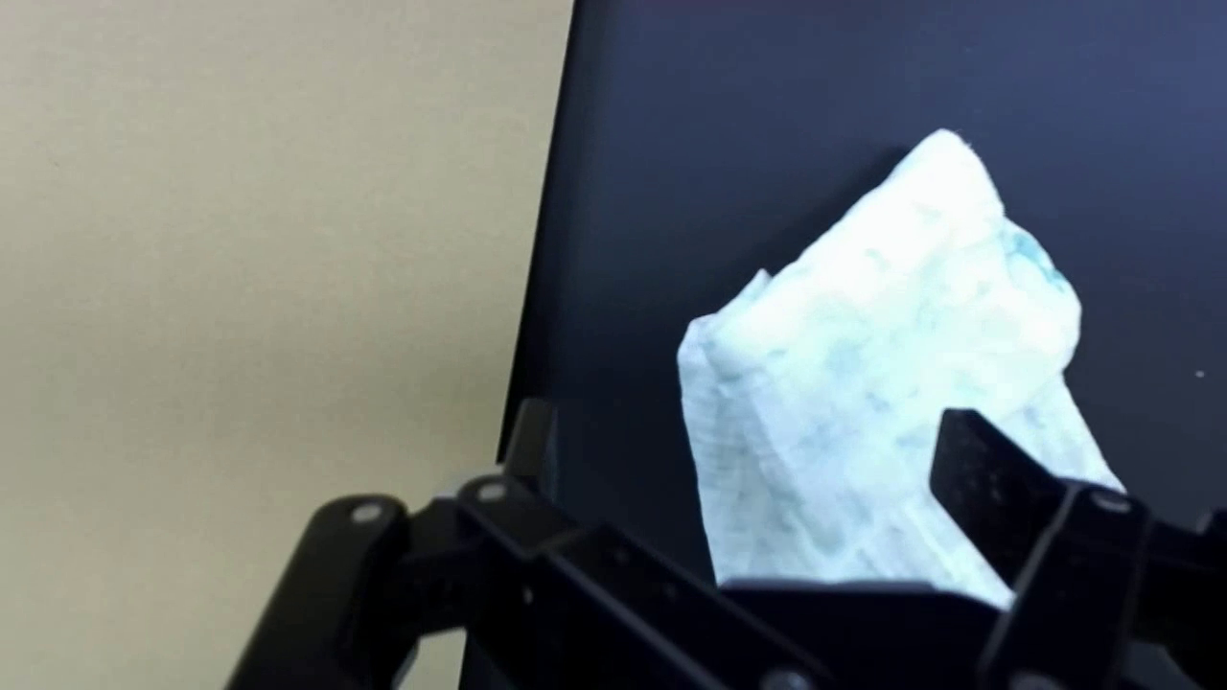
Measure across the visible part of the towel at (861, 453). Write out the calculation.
Actual size ≈ 16.1 cm
Opposite edges: (715, 569), (1072, 289)
Size in pixels = √((1072 − 715)² + (569 − 289)²) = 454 px
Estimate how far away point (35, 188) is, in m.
0.263
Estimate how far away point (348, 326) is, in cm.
26.4
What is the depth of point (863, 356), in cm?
21.9
